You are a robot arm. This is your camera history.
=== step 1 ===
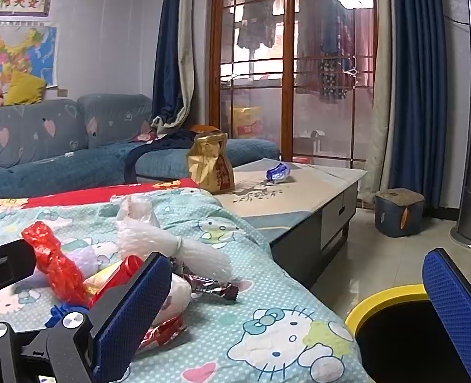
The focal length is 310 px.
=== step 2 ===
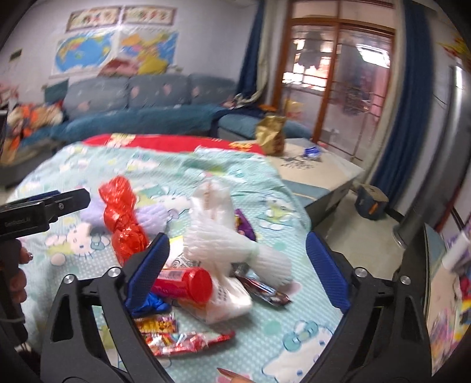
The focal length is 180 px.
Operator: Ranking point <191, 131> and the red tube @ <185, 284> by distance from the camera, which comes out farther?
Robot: point <191, 131>
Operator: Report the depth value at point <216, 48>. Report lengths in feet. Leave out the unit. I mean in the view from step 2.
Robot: 8.5
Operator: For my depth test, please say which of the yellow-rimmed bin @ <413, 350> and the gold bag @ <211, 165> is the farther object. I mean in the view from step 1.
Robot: gold bag
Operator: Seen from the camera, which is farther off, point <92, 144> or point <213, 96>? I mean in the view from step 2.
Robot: point <213, 96>
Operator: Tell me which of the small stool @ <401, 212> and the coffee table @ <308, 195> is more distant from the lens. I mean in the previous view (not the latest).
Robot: small stool
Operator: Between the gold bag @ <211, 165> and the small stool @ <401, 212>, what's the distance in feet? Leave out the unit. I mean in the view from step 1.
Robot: 3.9
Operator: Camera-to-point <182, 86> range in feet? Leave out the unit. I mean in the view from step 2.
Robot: 7.7
